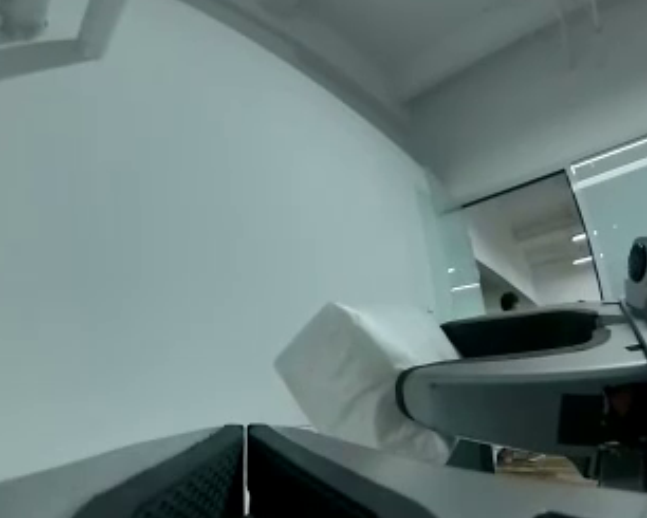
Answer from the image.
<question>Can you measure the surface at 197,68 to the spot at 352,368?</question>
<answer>Approx. 1.18 m</answer>
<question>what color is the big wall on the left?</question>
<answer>The wall is white, with a slight blue-green tint.</answer>
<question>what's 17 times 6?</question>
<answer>It's 102</answer>
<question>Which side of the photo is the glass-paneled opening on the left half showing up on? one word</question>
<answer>Right</answer>
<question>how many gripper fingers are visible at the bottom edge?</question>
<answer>two fingers</answer>
